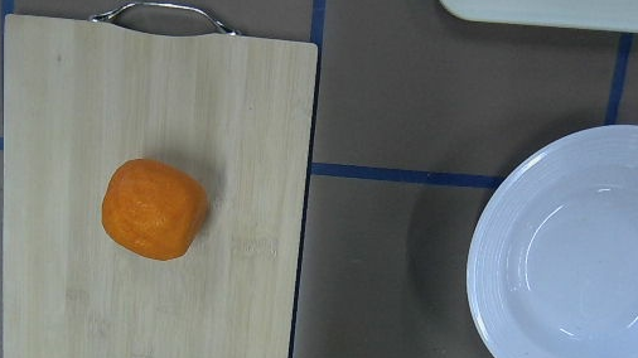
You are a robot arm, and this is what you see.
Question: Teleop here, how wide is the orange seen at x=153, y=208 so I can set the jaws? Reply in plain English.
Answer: To fit around the orange seen at x=153, y=208, the fingers should spread 7.2 centimeters.

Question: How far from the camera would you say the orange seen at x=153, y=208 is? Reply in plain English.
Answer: From the viewpoint of this photo, the orange seen at x=153, y=208 is 41.1 centimeters away.

